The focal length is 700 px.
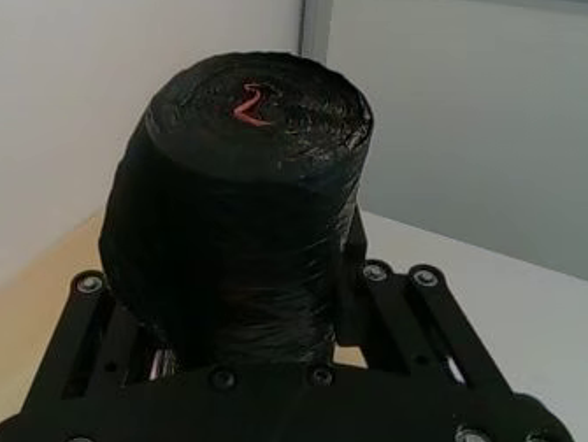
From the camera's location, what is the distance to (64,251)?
0.51 m

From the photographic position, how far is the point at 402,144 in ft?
2.76

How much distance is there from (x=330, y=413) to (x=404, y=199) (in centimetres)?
78.0

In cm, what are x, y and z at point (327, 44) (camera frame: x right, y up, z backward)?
(3.9, 21.0, -81.3)

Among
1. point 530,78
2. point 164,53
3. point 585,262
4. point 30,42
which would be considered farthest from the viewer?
point 585,262

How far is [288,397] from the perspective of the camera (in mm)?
113

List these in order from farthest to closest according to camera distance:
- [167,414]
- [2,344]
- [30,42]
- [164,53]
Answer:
1. [164,53]
2. [2,344]
3. [30,42]
4. [167,414]

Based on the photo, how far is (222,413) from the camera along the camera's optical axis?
0.11 m

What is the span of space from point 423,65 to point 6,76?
501 millimetres

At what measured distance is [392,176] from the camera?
2.850 feet

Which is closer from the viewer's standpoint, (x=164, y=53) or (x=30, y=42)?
(x=30, y=42)

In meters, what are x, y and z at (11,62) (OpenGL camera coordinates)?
(-0.177, 0.099, -0.414)

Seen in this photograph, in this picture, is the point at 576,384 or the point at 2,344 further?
the point at 576,384

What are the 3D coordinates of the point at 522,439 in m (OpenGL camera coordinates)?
(0.034, -0.032, -0.109)

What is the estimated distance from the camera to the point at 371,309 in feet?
0.50

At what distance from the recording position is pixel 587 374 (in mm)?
556

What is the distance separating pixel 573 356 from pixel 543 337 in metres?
0.03

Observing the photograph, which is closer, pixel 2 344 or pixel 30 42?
pixel 30 42

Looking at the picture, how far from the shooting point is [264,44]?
74.5cm

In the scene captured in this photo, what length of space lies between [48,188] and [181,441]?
0.41 metres

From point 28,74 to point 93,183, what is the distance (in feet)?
0.40

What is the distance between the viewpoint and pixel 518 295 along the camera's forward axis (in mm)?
629

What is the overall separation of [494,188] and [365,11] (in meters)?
0.26
